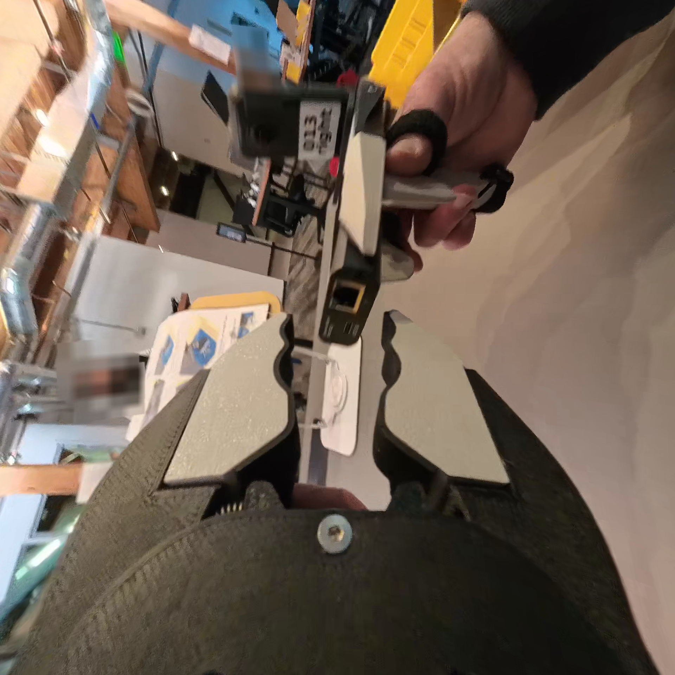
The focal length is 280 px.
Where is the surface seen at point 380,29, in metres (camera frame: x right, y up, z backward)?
(0.421, 3.012, -2.765)

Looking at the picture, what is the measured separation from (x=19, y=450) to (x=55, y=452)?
28.8 cm

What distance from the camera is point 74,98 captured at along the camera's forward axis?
9.670 ft

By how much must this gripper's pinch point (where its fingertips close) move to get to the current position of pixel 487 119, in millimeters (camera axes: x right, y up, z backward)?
(92, 123, -30)

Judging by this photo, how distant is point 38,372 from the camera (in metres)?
2.658

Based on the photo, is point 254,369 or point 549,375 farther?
point 549,375

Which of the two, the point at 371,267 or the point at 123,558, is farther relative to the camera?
the point at 371,267

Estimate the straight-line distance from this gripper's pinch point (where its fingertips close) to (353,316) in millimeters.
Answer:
13

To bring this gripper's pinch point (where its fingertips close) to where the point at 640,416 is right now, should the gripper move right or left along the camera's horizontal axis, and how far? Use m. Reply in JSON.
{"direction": "right", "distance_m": 0.184}

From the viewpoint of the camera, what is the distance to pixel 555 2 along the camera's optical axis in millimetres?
140

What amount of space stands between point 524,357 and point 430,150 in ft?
0.616

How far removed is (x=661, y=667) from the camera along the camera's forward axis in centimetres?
14.9

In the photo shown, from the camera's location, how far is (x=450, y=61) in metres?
0.155

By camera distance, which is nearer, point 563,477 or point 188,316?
point 563,477

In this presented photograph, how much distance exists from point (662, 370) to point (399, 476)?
0.200 meters

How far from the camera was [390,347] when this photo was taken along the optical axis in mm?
100

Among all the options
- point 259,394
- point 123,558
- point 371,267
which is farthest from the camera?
point 371,267

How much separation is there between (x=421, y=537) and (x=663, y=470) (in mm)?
206

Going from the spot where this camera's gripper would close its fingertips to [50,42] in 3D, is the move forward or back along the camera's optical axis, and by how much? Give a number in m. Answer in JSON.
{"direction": "forward", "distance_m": 2.670}

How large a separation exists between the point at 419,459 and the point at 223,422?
4.9cm

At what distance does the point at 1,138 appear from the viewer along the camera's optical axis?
248.8cm

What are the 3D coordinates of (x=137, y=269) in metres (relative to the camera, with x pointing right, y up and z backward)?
(-3.059, 1.041, -4.335)

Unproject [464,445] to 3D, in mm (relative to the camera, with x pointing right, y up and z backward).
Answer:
(30, -26, -68)

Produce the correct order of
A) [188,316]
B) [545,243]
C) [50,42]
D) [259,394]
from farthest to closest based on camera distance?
[50,42]
[188,316]
[545,243]
[259,394]

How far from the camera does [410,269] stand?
0.200m

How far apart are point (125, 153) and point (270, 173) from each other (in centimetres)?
381.6

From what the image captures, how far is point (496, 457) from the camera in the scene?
0.214 feet
